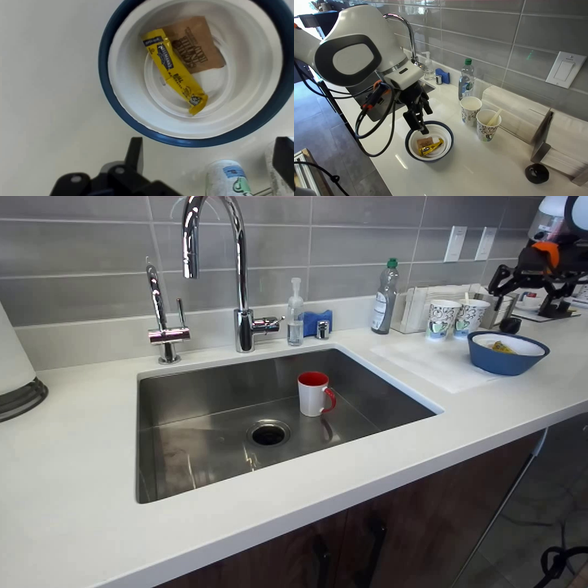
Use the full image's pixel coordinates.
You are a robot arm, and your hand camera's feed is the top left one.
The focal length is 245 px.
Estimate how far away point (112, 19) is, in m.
0.191
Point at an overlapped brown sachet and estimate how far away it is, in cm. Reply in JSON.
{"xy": [200, 45], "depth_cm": 22.8}
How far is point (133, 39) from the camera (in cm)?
22.0
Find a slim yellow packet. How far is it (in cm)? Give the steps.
Location: (176, 73)
Edge pixels: (148, 32), (201, 110)
Span in the image = √((201 − 148)² + (110 − 32)²) = 94 px
True span ≈ 9.5 cm
Distance from the camera = focal length × true span / span in the image = 245 × 9.5 / 94 = 24.8 cm
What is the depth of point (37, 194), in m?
0.491
